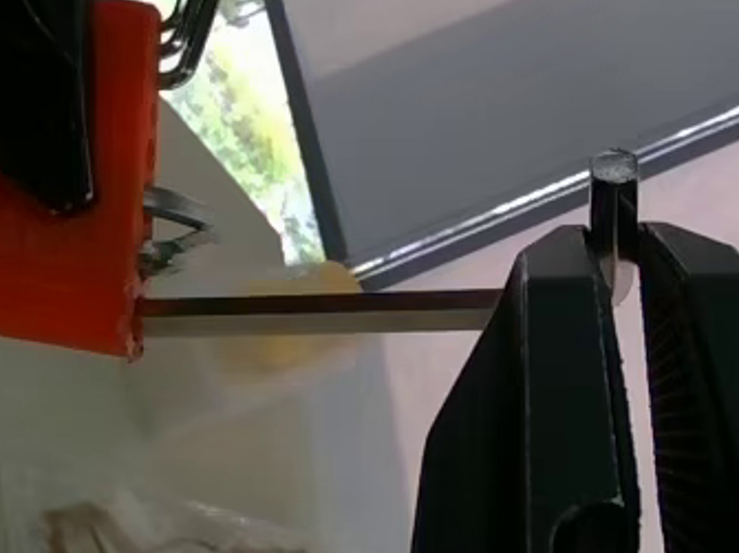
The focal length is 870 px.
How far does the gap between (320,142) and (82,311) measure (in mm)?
911

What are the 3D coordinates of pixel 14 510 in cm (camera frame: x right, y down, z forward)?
(-14.9, 9.8, 39.8)

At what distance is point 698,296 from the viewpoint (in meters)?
0.074

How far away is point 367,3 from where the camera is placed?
99.2cm

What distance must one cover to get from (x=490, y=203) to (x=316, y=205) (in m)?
0.234

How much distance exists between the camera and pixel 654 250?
8.9 centimetres

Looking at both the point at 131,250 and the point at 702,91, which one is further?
the point at 702,91

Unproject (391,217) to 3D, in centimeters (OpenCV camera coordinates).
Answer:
(2.5, -6.2, 90.1)

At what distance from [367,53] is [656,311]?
3.020 ft

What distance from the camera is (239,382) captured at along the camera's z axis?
511mm

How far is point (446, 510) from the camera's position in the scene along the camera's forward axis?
0.213ft

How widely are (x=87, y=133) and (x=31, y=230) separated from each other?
0.046 ft

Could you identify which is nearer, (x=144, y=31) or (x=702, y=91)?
(x=144, y=31)

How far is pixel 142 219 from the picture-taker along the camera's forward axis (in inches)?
4.78

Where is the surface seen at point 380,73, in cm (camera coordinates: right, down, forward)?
(1.4, -22.6, 95.6)

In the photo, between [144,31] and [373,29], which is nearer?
[144,31]

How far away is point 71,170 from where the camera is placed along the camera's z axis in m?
0.114

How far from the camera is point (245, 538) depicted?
55.6 cm

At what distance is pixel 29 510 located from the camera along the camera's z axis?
40.5 cm

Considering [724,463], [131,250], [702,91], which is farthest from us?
[702,91]

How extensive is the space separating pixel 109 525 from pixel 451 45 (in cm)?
65.7

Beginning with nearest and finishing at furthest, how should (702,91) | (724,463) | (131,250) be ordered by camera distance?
(724,463) → (131,250) → (702,91)

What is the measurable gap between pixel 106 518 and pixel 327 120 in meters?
0.596
